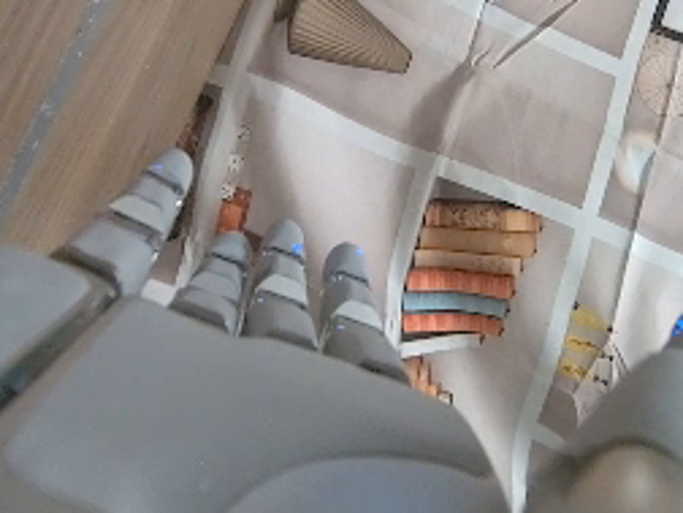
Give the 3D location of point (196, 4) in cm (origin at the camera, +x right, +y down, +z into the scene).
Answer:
(-10.0, -16.2, 40.6)

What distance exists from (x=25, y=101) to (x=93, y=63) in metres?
0.056

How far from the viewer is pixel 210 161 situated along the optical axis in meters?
0.532

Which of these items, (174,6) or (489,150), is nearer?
(174,6)

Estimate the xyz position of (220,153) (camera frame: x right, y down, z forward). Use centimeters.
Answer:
(-10.7, -8.6, 53.1)

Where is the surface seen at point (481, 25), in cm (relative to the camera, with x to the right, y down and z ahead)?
(13.5, -20.6, 56.4)

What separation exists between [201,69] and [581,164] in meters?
0.352

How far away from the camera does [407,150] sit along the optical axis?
1.852ft

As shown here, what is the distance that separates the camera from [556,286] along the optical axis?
0.554 m

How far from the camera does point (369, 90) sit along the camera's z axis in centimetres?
55.5

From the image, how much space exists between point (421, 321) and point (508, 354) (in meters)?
0.085

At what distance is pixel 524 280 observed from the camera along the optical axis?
0.556 meters

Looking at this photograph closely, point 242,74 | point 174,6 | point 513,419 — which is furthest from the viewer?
point 513,419

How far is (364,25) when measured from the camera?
54.3cm

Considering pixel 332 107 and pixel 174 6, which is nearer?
pixel 174 6

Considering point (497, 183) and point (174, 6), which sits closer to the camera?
point (174, 6)

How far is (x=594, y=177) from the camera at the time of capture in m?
0.555

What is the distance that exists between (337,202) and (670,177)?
316 millimetres

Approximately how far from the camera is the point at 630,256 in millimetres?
555

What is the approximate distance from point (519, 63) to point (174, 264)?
365 millimetres

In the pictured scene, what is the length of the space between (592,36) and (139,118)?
17.00 inches

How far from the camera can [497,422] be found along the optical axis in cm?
58.5

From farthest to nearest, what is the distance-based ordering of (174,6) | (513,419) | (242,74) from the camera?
(513,419)
(242,74)
(174,6)
